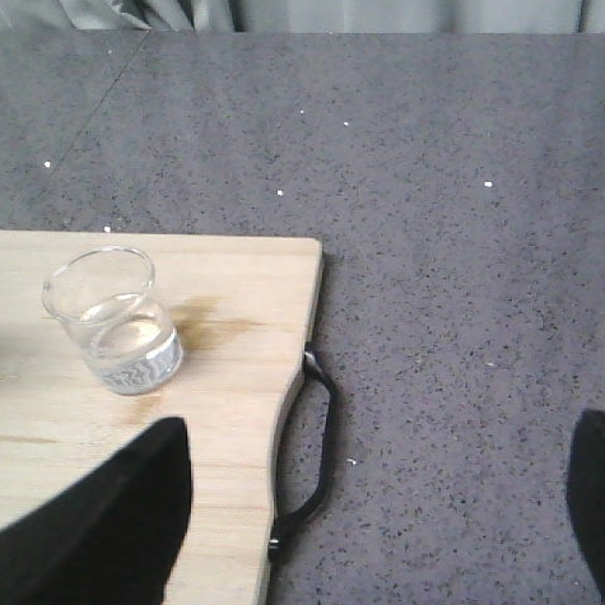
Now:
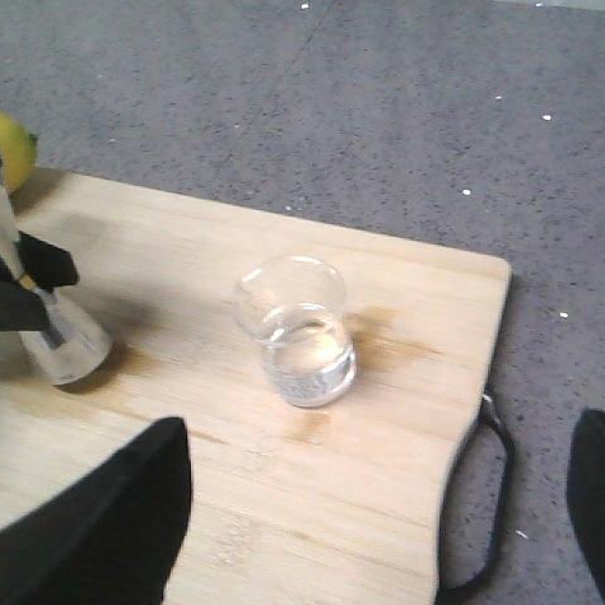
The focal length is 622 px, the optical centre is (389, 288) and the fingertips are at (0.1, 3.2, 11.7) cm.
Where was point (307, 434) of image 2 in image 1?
[139, 417]
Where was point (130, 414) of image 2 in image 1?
out of view
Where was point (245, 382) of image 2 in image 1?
[72, 385]
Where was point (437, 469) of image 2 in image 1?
[267, 418]
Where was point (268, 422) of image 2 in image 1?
[99, 414]
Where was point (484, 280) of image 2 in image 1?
[298, 258]
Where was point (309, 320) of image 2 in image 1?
[131, 315]
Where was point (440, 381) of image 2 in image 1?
[264, 347]
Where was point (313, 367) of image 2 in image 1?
[138, 353]
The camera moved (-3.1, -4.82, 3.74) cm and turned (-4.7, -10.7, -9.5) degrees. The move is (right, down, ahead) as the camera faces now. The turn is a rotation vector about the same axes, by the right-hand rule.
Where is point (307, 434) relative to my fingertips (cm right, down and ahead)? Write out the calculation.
In image 1: (139, 417)
Lens distortion: small
With the camera's turn undone = (139, 417) rotated by (4.7, 10.7, 9.5) degrees = (255, 328)
Shift in y = 328 − 434 = -106 px
Pixels from centre = 328 − 288 = 40 px
Depth = (focal length × move down − pixels from centre × move ahead) / shift = (622 × (-4.82) − 40 × 3.74) / (-106) = (-2998.04 − 149.6) / (-106) = -3147.64 / (-106) = 29.7 cm
Right of the camera = (x − centre x) × depth / focal length = (307 − 389) × 29.7 / 622 = -3.9 cm
Down from the camera = (y − centre y) × depth / focal length = (434 − 288) × 29.7 / 622 = 7.0 cm
Offset = (right, down, depth) − fingertips = (-3.9, 7.0, 29.7) − (0.1, 3.2, 11.7) = (-4.0, 3.8, 18.0) cm
Between the fingers? no
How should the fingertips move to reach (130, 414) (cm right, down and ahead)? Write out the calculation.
In image 1: out of view, so can't triangulate
Depth by eye ≈ 30.5 cm
Right of the camera = (x − centre x) × depth / focal length = (130 − 389) × 30.5 / 622 = -12.7 cm
Down from the camera = (y − centre y) × depth / focal length = (414 − 288) × 30.5 / 622 = 6.2 cm
Offset = (right, down, depth) − fingertips = (-12.7, 6.2, 30.5) − (0.1, 3.2, 11.7) = (-12.8, 3.0, 18.8) cm
Between the fingers? no
